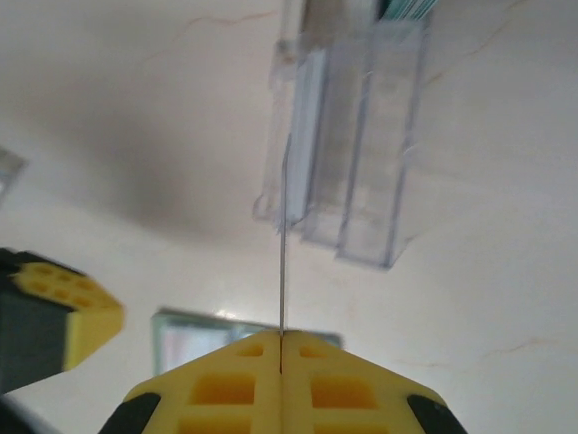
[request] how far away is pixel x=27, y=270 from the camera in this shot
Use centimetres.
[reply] Looks like 21.6 centimetres.
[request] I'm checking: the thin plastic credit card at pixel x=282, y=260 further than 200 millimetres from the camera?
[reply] Yes
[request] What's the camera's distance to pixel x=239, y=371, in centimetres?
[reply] 7.2 centimetres from the camera.
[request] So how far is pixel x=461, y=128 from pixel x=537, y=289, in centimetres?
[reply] I'd say 10.3 centimetres.
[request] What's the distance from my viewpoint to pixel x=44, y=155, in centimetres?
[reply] That's 37.3 centimetres.
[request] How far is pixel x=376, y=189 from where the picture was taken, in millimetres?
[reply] 259 millimetres.
